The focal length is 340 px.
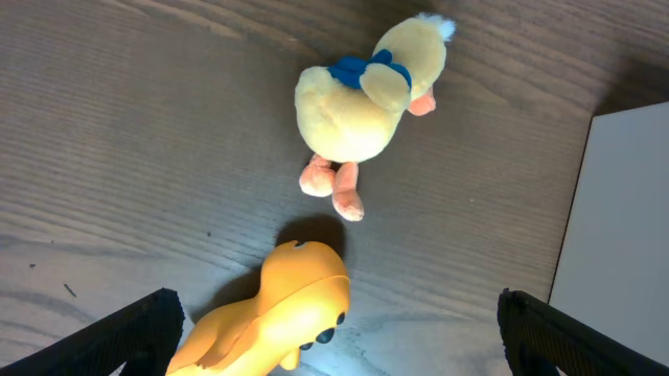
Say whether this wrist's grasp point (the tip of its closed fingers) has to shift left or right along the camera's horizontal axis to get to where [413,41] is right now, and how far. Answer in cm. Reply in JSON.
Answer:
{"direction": "right", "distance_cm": 4.9}

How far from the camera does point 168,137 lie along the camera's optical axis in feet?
0.857

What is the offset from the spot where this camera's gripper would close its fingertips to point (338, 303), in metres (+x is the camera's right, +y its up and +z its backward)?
(0.001, -0.039, -0.120)

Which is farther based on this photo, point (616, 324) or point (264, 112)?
point (264, 112)

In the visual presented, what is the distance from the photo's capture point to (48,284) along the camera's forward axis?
261 millimetres

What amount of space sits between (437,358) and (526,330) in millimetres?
235

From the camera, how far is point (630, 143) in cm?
22.3

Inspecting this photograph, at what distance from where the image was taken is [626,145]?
226mm

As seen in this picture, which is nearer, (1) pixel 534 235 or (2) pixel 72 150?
(2) pixel 72 150

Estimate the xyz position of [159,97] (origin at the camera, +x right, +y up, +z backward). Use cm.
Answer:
(-13.7, 7.0, -25.9)

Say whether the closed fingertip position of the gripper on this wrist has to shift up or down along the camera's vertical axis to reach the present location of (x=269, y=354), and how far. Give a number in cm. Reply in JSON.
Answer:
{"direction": "down", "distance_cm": 7.0}

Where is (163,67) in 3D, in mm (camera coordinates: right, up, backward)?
(-133, 93, -259)

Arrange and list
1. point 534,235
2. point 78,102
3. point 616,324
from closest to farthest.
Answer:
point 616,324 → point 78,102 → point 534,235

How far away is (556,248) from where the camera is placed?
0.285 meters

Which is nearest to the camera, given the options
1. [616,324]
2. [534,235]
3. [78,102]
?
[616,324]

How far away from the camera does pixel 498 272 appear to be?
284 mm

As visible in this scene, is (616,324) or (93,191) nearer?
(616,324)

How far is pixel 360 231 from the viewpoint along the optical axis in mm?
275

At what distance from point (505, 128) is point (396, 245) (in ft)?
0.431

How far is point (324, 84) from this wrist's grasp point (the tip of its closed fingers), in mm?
145

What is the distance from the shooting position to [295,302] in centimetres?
20.9

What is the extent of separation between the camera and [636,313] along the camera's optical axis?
18.7 centimetres

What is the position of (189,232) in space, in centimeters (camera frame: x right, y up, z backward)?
(-11.6, -3.5, -26.6)

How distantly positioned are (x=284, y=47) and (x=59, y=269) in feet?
0.809

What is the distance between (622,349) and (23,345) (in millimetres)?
370

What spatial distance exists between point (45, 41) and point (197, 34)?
11.2cm
